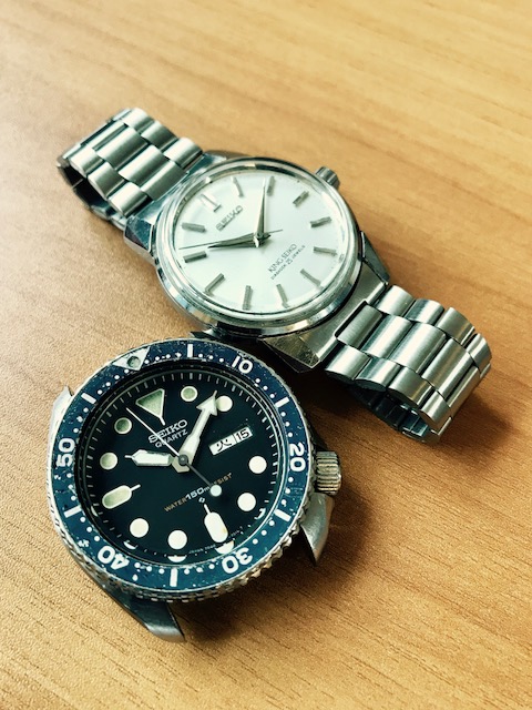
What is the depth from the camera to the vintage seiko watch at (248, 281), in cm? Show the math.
Edges: (136, 110), (438, 437)
Real size across the view ≈ 8.2 cm
Size in the image = √((438 − 136)² + (437 − 110)²) = 445 px
Focal length ≈ 570 px
Distance from the camera = focal length × real size / size in the image = 570 × 8.2 / 445 = 10.5 cm
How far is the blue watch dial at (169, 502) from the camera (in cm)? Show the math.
Edges: (47, 471), (314, 471)
Real size across the view ≈ 4.1 cm
Size in the image = 314 − 47 = 267 px
Distance from the camera = focal length × real size / size in the image = 570 × 4.1 / 267 = 8.8 cm
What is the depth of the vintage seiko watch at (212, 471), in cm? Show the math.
Edges: (67, 551), (304, 411)
Real size across the view ≈ 4.4 cm
Size in the image = √((304 − 67)² + (551 − 411)²) = 275 px
Distance from the camera = focal length × real size / size in the image = 570 × 4.4 / 275 = 9.1 cm
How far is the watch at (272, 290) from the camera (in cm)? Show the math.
Edges: (133, 110), (436, 438)
Real size across the view ≈ 8.2 cm
Size in the image = √((436 − 133)² + (438 − 110)²) = 447 px
Distance from the camera = focal length × real size / size in the image = 570 × 8.2 / 447 = 10.5 cm
